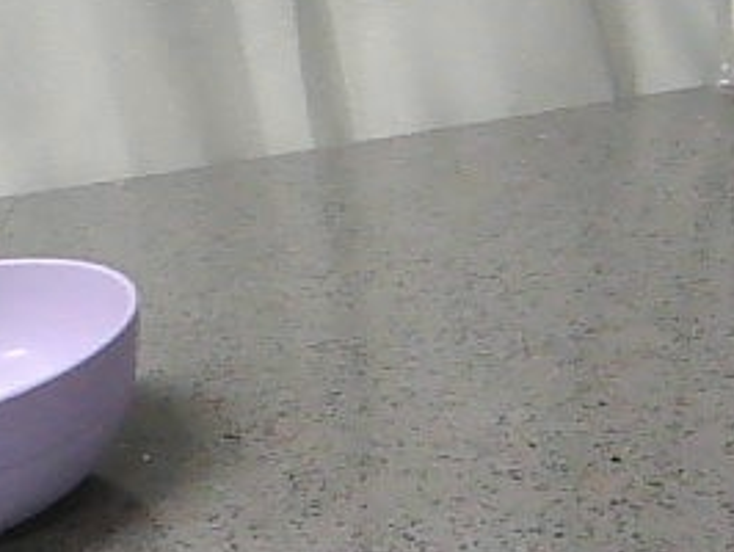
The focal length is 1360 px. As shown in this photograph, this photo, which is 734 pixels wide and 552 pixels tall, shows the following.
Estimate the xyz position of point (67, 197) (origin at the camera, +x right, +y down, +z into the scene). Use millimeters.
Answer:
(-169, -44, 769)

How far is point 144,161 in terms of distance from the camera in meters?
0.796

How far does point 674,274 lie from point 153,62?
1.206ft

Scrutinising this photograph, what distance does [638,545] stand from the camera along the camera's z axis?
0.357 meters

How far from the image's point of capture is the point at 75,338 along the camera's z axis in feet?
1.487

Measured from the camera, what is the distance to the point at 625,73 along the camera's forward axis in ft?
2.671

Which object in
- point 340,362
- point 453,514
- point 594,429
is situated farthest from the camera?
point 340,362

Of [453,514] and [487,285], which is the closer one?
[453,514]

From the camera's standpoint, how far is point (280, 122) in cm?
79.9

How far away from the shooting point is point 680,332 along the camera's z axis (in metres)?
0.482

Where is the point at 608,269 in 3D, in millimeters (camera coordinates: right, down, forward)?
(96, -3, 548)

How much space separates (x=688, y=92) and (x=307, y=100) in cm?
21.9

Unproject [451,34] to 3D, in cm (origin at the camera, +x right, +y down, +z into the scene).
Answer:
(4.8, -14.0, 79.5)

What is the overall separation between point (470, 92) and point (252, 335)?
32.0 centimetres

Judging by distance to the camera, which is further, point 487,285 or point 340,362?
point 487,285

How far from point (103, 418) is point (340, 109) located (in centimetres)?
44.1

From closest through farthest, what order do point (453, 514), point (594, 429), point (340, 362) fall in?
point (453, 514)
point (594, 429)
point (340, 362)

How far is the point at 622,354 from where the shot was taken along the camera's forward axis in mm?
471

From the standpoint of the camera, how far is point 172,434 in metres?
0.456

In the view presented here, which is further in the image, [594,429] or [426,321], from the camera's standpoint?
[426,321]

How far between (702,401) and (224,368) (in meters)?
0.174

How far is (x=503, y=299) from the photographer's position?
53.2 cm

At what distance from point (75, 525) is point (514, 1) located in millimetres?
481
